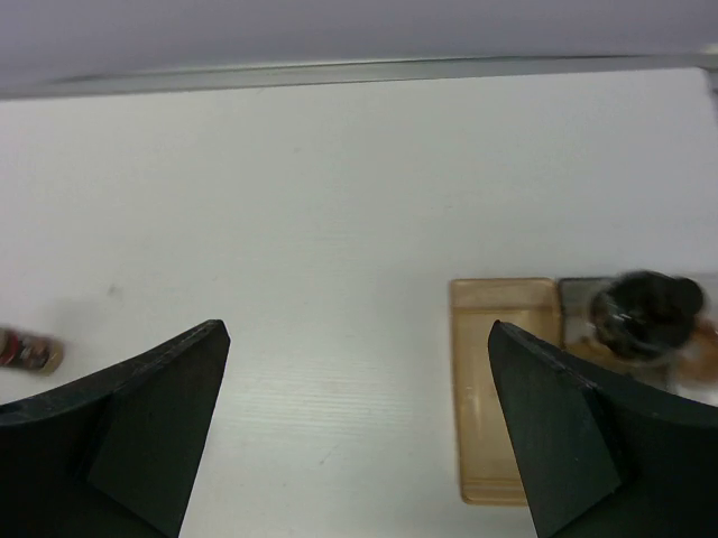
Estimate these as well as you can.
> am i right that pixel (90, 52) is further from camera than pixel (490, 498)
Write 1 for yes and 0 for no.
1
> Compare the depth of pixel (35, 152) and pixel (181, 439); which is closer to the camera?
Pixel (181, 439).
> Need the closer of pixel (699, 297) and pixel (210, 30) to the camera.
Pixel (699, 297).
> What distance is pixel (407, 250) from the camera at? In centimeters, please.
About 42.7 cm.
> Pixel (35, 152) is how far from pixel (407, 250)? In centimeters, please.
About 45.6 cm.
> Q: distance between pixel (699, 297) and pixel (181, 439)? In centimeters, please.
About 29.2 cm.
> Length of the straight line joining pixel (210, 30) and pixel (90, 52)? In centimeters, please.
About 17.2 cm.
